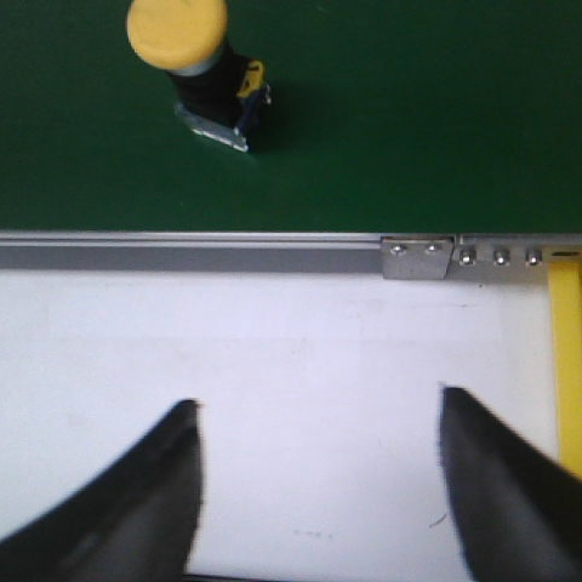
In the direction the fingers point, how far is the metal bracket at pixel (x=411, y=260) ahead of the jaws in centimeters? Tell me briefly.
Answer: Estimated 17.8 centimetres.
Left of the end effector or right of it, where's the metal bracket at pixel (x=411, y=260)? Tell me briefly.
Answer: Confirmed: right.
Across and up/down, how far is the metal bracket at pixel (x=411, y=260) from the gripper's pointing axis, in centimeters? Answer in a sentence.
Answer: Go 4.3 centimetres right and 2.4 centimetres down.
